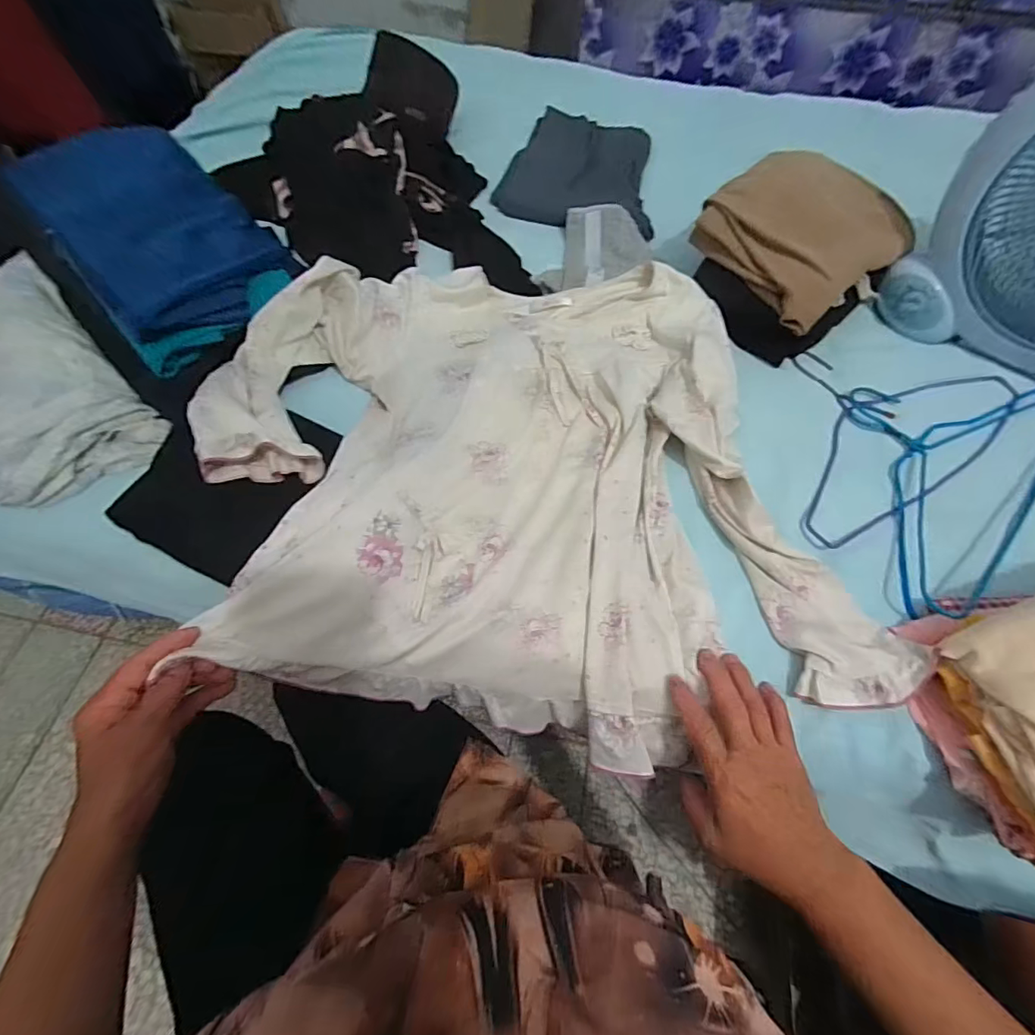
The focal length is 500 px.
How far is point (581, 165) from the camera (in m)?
0.79
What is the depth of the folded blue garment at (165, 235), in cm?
55.2
